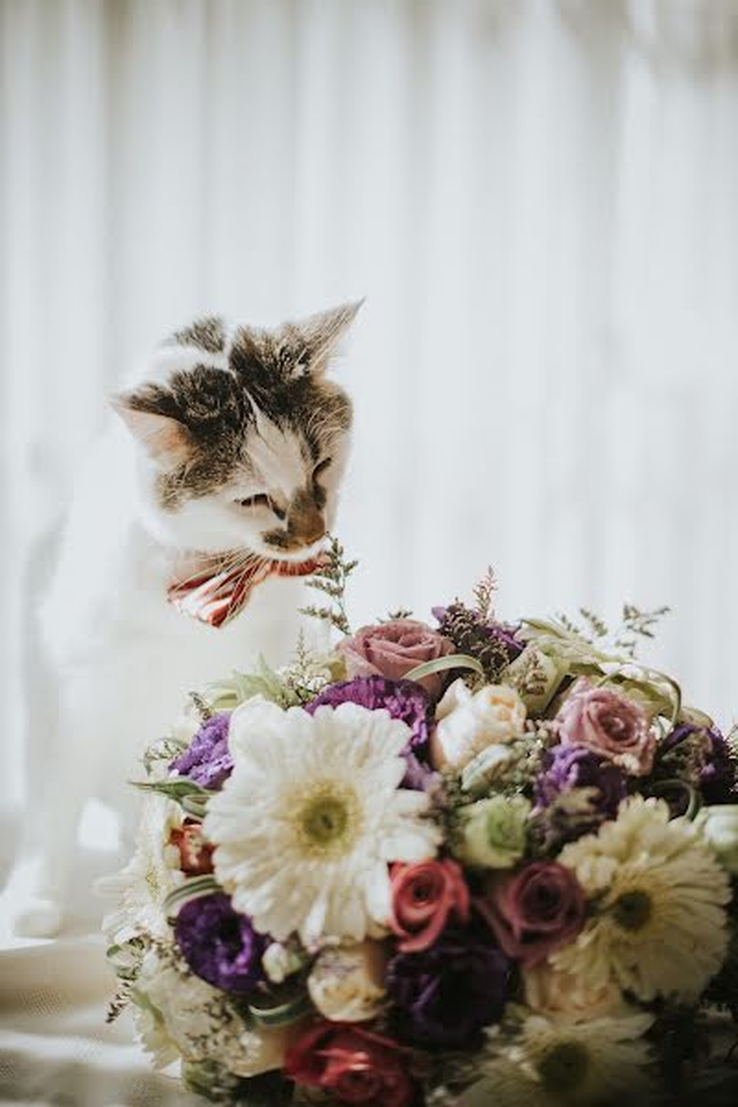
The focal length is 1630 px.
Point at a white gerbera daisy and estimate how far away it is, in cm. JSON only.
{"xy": [316, 820], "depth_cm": 61.3}
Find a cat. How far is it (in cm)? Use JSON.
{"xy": [161, 530], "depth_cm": 76.3}
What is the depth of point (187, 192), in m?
0.978
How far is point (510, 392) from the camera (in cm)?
102.8
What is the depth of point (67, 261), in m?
0.977
